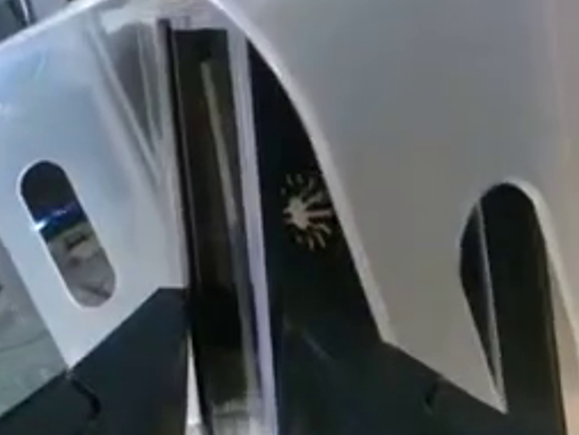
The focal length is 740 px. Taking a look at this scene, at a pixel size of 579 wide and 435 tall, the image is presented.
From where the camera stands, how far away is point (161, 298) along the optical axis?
0.10 metres

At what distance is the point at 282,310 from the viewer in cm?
10.1

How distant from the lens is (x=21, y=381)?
3240mm

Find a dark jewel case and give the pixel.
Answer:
(216, 207)

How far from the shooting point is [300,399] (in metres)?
0.10

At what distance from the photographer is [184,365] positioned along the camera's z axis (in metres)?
0.08

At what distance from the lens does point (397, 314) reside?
10.9 centimetres

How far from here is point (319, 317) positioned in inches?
3.70

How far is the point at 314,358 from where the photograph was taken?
0.09 metres
